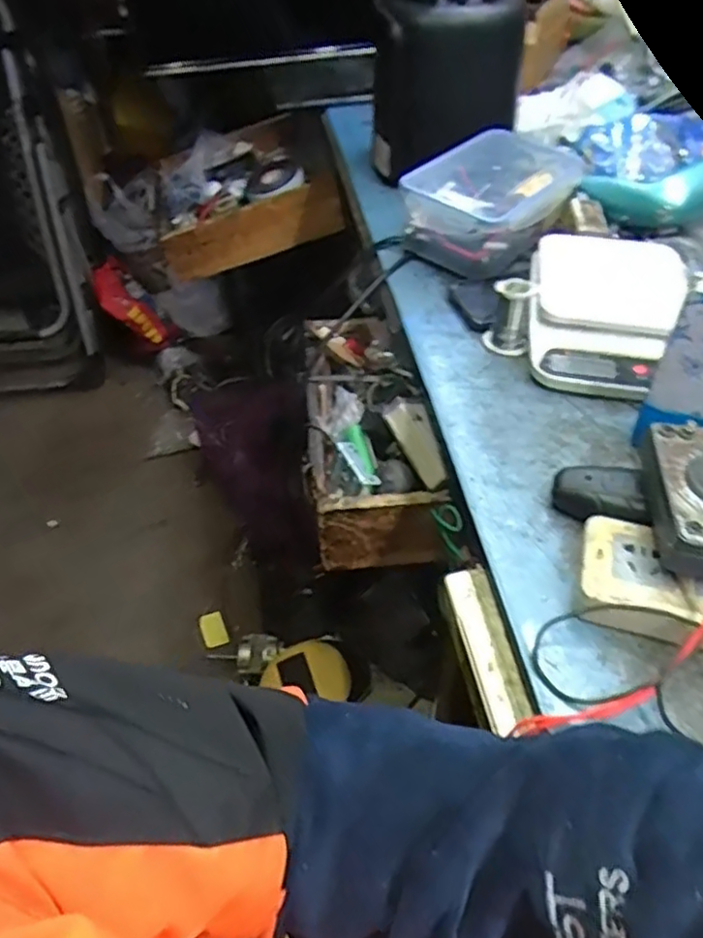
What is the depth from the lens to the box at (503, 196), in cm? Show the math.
Edge pixels: (399, 179), (582, 179)
Real span across the view ≈ 20.8 cm
Span in the image = 582 − 399 = 183 px
Focal length ≈ 670 px
Depth = focal length × real span ÷ span in the image = 670 × 20.8 ÷ 183 = 76.2 cm
